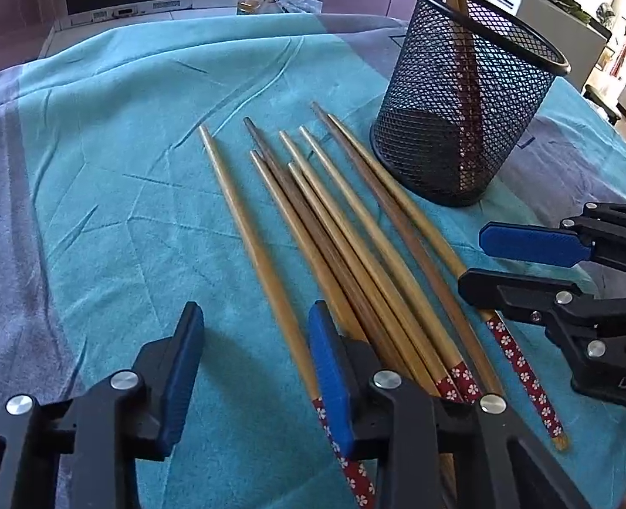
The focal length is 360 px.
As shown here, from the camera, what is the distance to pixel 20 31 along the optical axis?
900mm

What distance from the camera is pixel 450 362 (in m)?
0.12

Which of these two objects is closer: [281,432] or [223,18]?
[281,432]

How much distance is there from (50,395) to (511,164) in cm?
27.6

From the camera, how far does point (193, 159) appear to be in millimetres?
155

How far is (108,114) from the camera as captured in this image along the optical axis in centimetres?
15.7

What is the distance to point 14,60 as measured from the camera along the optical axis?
2.864 feet

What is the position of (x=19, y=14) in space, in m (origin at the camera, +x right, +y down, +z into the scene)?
(-1.168, -0.977, 0.856)

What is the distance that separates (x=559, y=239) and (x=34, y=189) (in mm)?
234

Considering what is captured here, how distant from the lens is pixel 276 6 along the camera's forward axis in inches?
53.78

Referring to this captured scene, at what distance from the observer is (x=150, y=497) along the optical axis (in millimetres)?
81

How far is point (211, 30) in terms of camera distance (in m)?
0.22

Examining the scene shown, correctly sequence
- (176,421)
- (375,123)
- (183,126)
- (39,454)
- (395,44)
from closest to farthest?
(39,454) → (176,421) → (183,126) → (375,123) → (395,44)

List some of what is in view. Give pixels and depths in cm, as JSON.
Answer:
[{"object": "teal-and-grey tablecloth", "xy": [29, 194], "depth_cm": 12.1}]

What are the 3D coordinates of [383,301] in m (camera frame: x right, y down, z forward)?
(0.027, 0.018, 0.135)

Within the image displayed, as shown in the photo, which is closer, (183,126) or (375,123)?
(183,126)

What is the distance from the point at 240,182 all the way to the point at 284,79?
9.5cm
